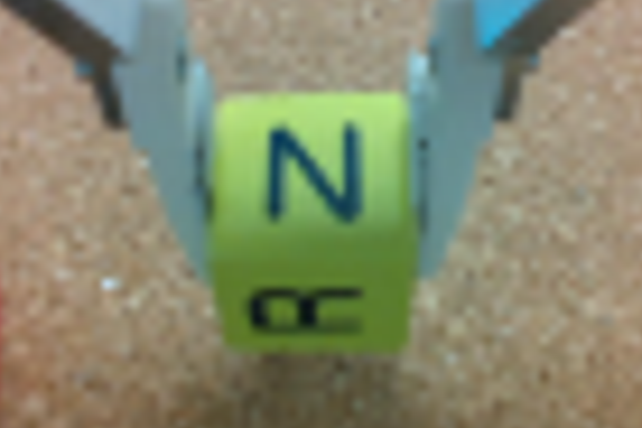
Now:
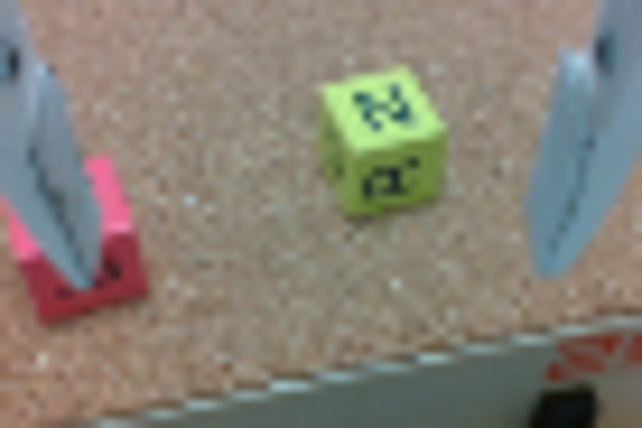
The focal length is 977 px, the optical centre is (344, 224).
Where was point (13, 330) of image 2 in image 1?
out of view
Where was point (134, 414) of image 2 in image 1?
out of view
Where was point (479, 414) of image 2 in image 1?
out of view
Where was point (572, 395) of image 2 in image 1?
out of view
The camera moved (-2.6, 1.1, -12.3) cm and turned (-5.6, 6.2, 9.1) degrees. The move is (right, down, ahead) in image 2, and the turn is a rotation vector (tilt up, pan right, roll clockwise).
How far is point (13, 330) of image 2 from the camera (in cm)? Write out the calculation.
In image 1: out of view, so can't triangulate
Depth ~ 31.9 cm
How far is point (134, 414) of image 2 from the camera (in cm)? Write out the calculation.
In image 1: out of view, so can't triangulate
Depth ~ 30.4 cm
